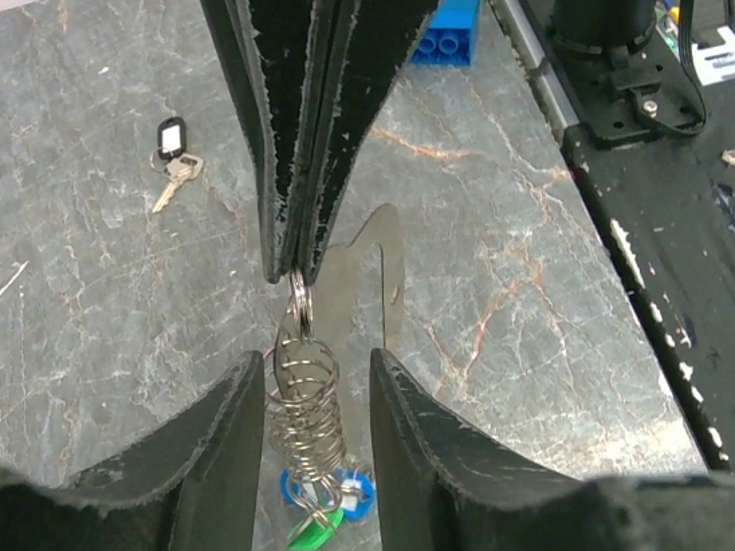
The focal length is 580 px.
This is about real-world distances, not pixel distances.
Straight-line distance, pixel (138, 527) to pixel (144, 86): 494 mm.
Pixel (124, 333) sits 348 mm from the camera.
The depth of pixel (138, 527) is 44 mm.
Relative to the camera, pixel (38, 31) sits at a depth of 543 mm.
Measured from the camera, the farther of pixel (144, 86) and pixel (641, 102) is pixel (144, 86).
